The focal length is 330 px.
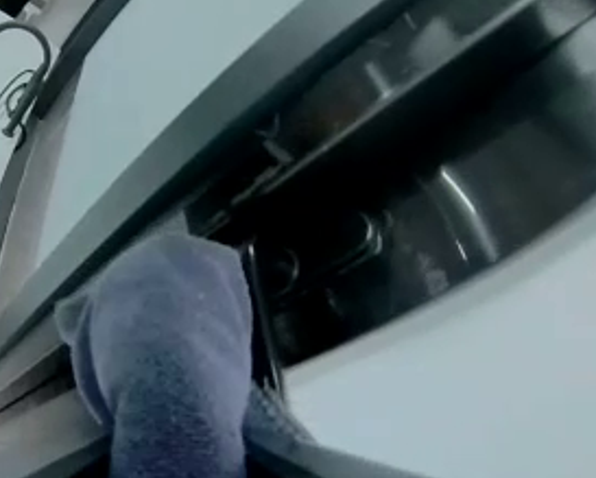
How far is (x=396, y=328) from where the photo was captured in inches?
6.32

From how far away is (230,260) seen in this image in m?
0.112

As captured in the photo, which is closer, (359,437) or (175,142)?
(359,437)

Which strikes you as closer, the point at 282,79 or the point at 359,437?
the point at 359,437

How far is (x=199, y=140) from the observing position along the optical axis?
20.0cm

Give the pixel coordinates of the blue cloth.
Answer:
[171,400]

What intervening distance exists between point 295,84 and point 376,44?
4.8 cm

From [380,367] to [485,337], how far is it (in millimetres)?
49

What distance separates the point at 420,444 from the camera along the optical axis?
0.137 m

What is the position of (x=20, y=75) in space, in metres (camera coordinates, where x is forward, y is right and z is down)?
(1.022, -1.130, -0.772)

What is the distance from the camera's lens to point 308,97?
18.3 centimetres

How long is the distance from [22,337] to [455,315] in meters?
0.391

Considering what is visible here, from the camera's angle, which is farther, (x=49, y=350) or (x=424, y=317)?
(x=49, y=350)

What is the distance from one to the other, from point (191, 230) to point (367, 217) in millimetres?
101

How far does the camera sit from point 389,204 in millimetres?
170

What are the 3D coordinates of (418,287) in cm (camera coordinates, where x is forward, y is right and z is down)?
(15.7, 5.6, 2.1)

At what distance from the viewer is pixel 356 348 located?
16.6cm

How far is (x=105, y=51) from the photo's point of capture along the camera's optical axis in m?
1.042
